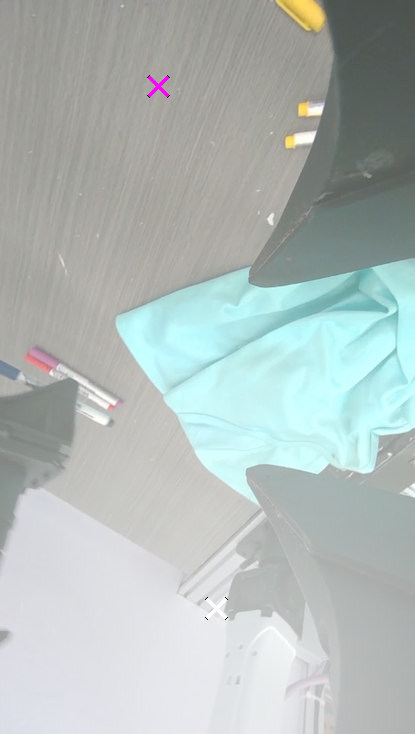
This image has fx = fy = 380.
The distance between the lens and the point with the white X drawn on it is 69.7 cm.
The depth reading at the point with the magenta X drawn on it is 31.4 cm.
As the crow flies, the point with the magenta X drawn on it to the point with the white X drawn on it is 78.7 cm.
